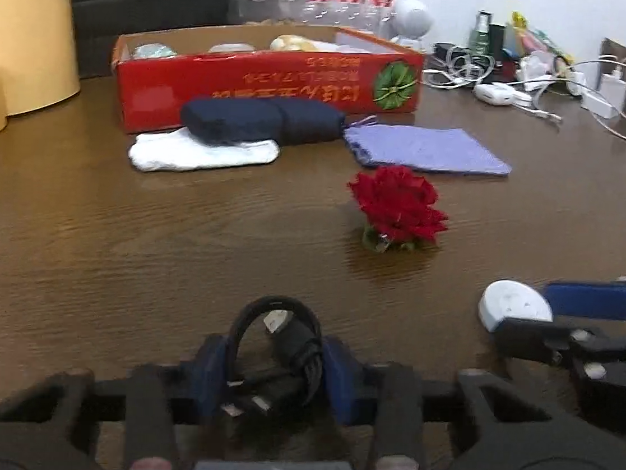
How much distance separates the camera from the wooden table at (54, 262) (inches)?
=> 8.3 in
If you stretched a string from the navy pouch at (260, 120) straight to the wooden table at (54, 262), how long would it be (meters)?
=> 0.185 m
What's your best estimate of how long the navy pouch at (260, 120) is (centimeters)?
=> 13.7 cm
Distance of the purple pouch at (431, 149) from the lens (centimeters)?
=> 34.5 cm
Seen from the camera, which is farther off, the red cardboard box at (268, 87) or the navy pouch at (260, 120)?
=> The red cardboard box
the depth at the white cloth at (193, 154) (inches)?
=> 11.9 in
